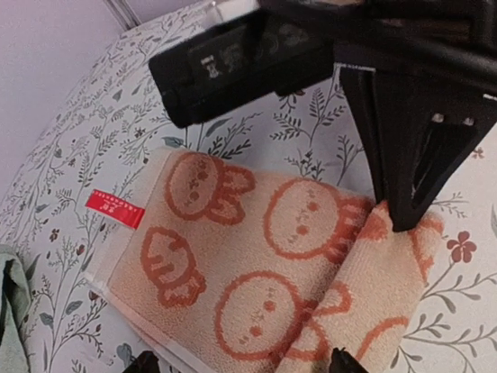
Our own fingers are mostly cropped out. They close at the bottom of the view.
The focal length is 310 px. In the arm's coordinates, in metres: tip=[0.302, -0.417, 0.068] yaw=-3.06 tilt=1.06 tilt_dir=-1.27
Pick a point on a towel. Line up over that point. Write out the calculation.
Towel: pixel (248, 274)
Where the gripper would land: (267, 370)
Gap right in the image ≈ -0.017 m
Gap up in the image ≈ 0.054 m
Image right, in the arm's axes = (cos(yaw), sin(yaw)) = (cos(-3.06), sin(-3.06)) = (-0.997, -0.082)
Image up, in the arm's axes = (-sin(yaw), cos(yaw)) = (0.082, -0.997)
Move = gap right × image right + gap up × image up = -0.017 × (-0.997, -0.082) + 0.054 × (0.082, -0.997) = (0.021, -0.052) m
New position = tip + move = (0.302, -0.417) + (0.021, -0.052) = (0.323, -0.469) m
Length of the move = √(0.021² + (-0.052)²) = 0.056 m
Lined up to begin with (within 0.02 m)? 0.056 ≥ 0.02, so no
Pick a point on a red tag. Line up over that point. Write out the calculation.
Red tag: pixel (101, 202)
Where the gripper would land: (267, 370)
Gap right in the image ≈ -0.122 m
Gap up in the image ≈ 0.111 m
Image right, in the arm's axes = (cos(yaw), sin(yaw)) = (cos(-3.06), sin(-3.06)) = (-0.997, -0.082)
Image up, in the arm's axes = (-sin(yaw), cos(yaw)) = (0.082, -0.997)
Move = gap right × image right + gap up × image up = -0.122 × (-0.997, -0.082) + 0.111 × (0.082, -0.997) = (0.131, -0.101) m
New position = tip + move = (0.302, -0.417) + (0.131, -0.101) = (0.433, -0.518) m
Length of the move = √(0.131² + (-0.101)²) = 0.165 m
Lined up to begin with (within 0.02 m)? 0.165 ≥ 0.02, so no
